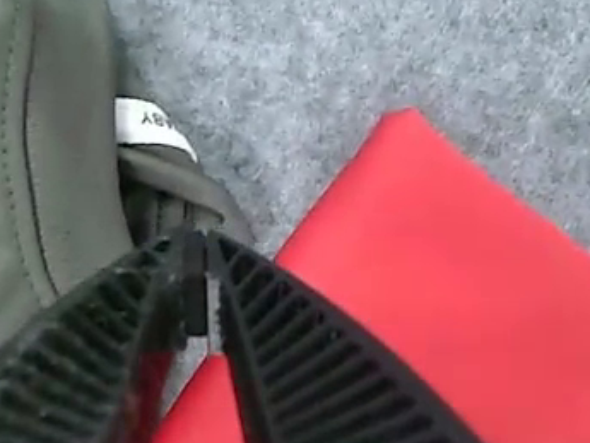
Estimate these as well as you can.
Please tell me the depth of the white label at (x=154, y=122) as seen from the camera.
Maybe 7 in.
Please compute the straight-line distance between the white label at (x=154, y=122) and the red shirt at (x=452, y=330).
I'd say 3 in.
What's the range from the camera to the red shirt at (x=452, y=330)?
The depth is 7 in.
depth from camera for the spot at (x=510, y=77)
The depth is 8 in.
Estimate the distance that separates the spot at (x=21, y=11) and the spot at (x=336, y=238).
Just about 3 in.
Is the spot at (x=89, y=106) less than 10 in out from the lens? (Y/N)
Y
From where the camera sits, does the spot at (x=21, y=11) lie nearer than the spot at (x=351, y=177)? (Y/N)
Y
